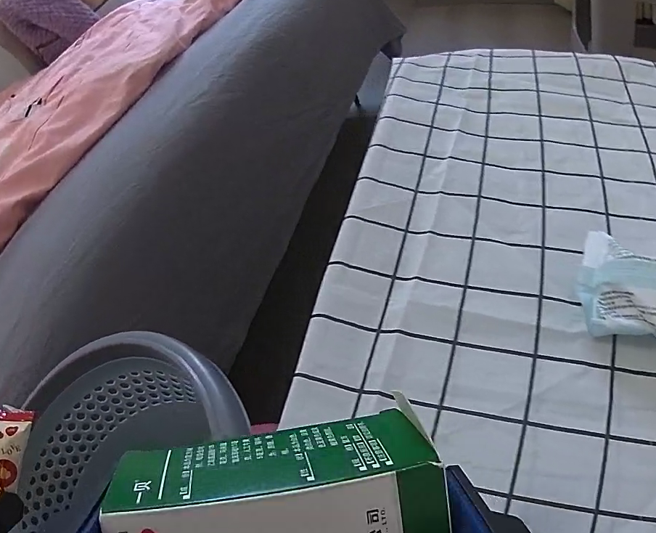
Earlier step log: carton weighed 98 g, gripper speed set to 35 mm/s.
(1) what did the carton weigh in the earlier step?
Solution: The carton weighed 98 g.
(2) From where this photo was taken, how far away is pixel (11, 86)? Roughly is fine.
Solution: Maybe 1453 mm.
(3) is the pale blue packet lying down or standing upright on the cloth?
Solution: It's lying down on the cloth.
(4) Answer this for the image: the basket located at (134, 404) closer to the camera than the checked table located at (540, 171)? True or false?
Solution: False.
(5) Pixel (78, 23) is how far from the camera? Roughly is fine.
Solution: I'd say 1400 mm.
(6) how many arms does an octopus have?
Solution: An octopus has eight arms.
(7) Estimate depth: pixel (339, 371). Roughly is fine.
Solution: 249 mm from the camera.
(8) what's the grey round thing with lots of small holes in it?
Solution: A plastic basket
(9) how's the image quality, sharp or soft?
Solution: A bit soft and grainy
